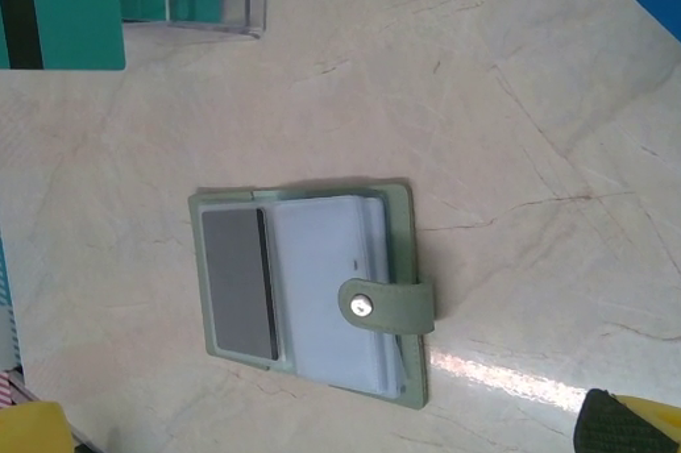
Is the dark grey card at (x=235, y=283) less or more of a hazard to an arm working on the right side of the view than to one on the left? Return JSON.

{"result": "less"}

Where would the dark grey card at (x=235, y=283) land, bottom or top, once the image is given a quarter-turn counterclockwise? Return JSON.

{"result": "bottom"}

